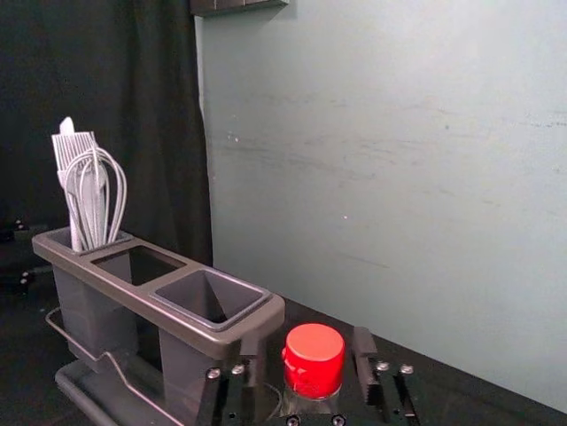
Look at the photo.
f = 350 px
The depth of the point at (292, 366) is 6.6 inches.
The depth at the point at (47, 189) is 31.7 inches.
The distance from the camera to the point at (473, 377) is 15.0 inches.
Of the point at (124, 46) and the point at (86, 248), the one nearer the lens is the point at (86, 248).
The Euclidean distance from the point at (124, 46) to the point at (539, 248) measures 36.9 inches.
The point at (501, 372) lies at roughly 25.8 inches from the camera.
